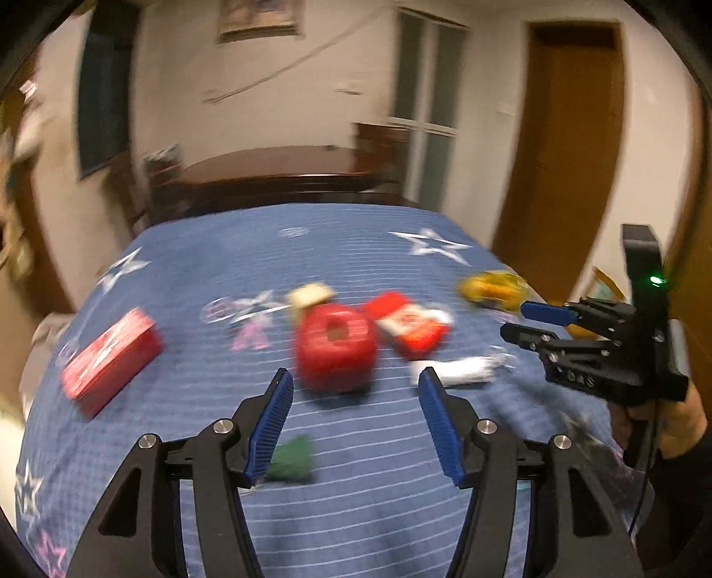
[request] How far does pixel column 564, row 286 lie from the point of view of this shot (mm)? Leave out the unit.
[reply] 1437
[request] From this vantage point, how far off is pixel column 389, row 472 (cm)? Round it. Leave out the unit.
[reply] 17
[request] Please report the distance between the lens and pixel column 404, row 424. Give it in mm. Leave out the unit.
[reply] 209
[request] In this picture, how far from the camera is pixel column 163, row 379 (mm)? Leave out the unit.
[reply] 209
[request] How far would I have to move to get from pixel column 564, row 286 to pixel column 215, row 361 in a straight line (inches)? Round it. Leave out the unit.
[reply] 77
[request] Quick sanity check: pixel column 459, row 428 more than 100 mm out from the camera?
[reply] nope
